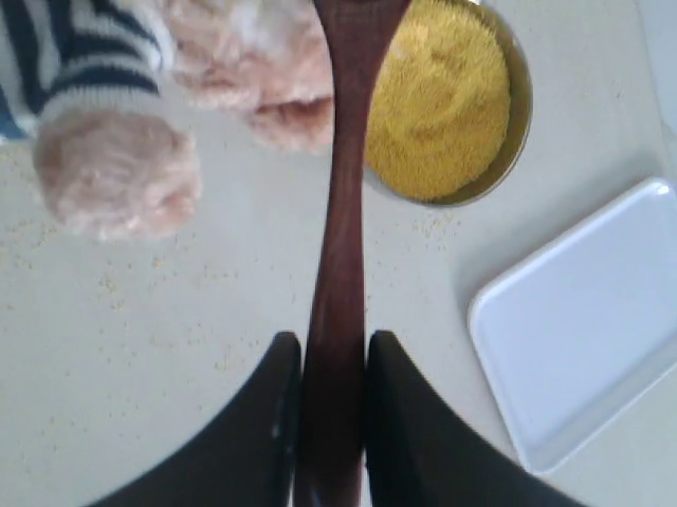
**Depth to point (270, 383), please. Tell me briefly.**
Estimated at 91 mm.

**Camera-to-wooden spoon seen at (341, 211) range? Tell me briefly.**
I'd estimate 111 mm.

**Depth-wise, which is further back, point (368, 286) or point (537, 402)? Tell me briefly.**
Farther: point (537, 402)

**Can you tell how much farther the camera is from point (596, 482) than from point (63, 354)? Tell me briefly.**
by 210 mm

